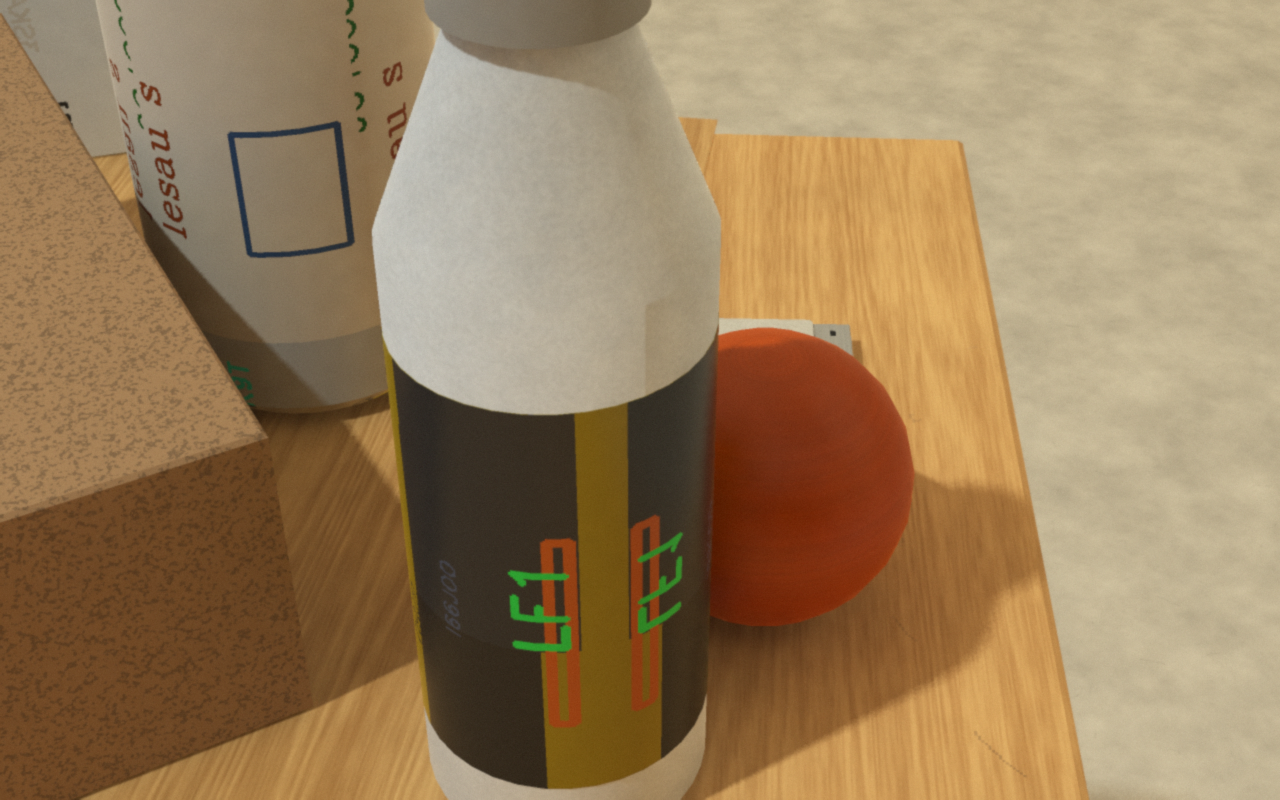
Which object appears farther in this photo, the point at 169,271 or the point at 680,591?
the point at 169,271

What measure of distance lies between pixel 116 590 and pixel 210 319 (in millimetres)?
104

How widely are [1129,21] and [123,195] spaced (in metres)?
1.96

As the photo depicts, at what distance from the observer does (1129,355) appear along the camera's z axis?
1610 millimetres

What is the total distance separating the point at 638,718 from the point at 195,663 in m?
0.08

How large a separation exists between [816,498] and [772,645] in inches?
1.71

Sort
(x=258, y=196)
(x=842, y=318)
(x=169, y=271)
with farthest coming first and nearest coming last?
(x=842, y=318), (x=169, y=271), (x=258, y=196)

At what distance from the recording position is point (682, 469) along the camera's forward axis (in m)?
0.25

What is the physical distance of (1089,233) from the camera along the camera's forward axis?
178.9 centimetres

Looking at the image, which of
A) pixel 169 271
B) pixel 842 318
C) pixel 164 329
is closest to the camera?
pixel 164 329

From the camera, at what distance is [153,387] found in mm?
286

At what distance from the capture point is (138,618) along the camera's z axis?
28.3 centimetres

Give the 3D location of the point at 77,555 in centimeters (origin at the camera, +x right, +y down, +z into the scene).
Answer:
(-8.9, 2.5, 27.0)

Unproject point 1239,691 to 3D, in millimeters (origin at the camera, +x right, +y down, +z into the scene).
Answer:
(446, 217, 1264)

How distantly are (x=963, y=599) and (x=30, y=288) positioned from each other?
188 mm

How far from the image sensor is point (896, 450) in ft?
1.01

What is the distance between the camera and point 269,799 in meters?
0.30

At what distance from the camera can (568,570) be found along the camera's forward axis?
0.25m

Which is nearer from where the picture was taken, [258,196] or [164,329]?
[164,329]

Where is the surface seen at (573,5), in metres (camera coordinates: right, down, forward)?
(-0.008, -0.049, 0.210)

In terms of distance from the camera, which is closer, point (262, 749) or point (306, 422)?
point (262, 749)

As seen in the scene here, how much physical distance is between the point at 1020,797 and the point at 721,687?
5.8cm

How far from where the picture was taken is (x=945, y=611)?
336 mm
